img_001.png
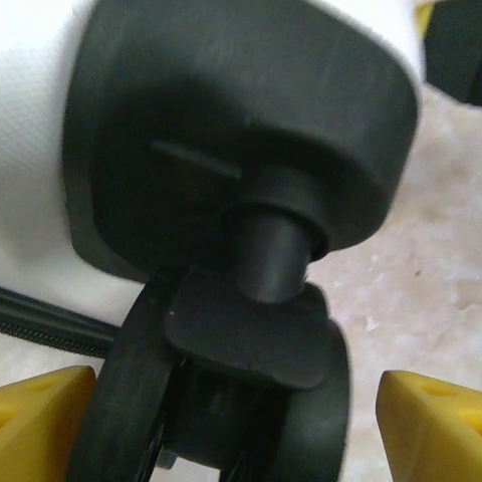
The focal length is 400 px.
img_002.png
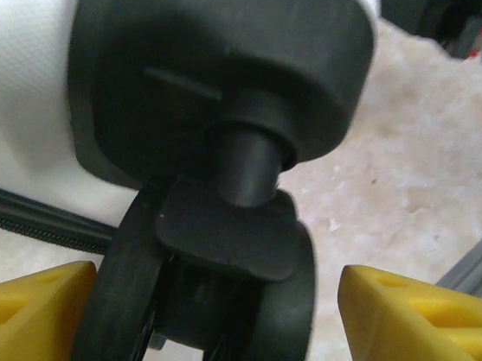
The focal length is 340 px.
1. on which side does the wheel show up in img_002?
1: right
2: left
2
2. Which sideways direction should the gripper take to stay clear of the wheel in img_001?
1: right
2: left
1
